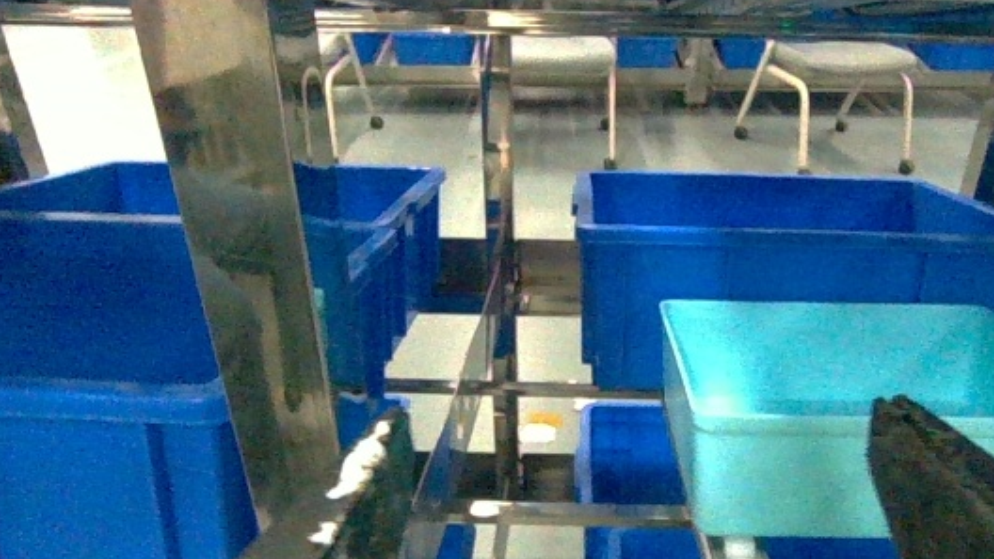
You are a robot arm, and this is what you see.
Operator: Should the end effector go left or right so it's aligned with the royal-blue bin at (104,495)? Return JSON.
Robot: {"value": "left"}
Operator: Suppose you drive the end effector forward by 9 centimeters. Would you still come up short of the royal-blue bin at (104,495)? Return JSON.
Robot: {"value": true}
